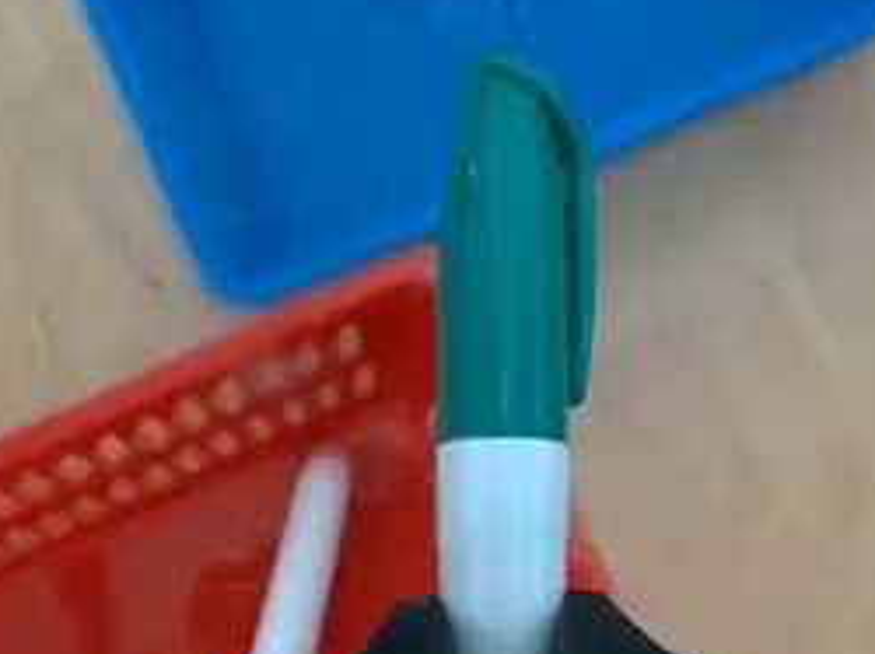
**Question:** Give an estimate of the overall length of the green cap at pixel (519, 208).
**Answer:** 3.3 centimetres.

